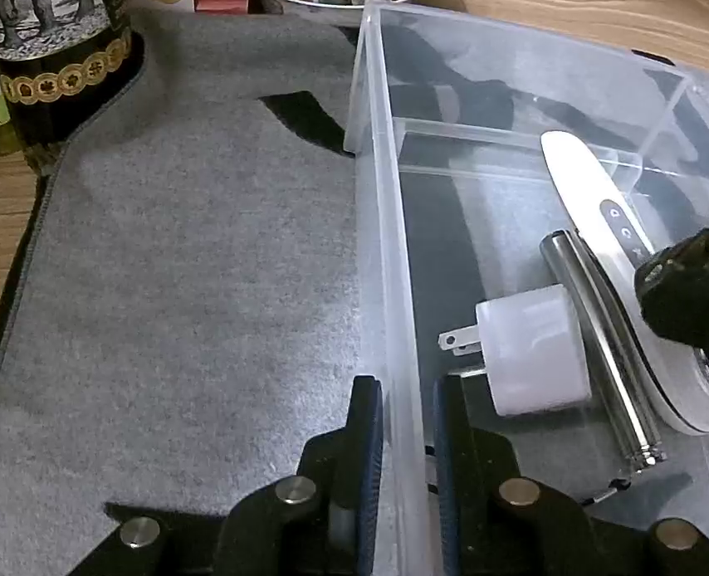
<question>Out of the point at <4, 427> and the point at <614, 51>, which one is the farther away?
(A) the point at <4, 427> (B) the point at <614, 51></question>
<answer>B</answer>
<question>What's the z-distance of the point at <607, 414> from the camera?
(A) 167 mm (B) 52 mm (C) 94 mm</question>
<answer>A</answer>
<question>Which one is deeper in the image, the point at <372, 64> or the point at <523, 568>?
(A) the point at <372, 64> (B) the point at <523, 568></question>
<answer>A</answer>
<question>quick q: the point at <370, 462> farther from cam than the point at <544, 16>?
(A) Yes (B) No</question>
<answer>B</answer>
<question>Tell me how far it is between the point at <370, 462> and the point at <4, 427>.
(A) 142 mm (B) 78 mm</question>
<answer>A</answer>
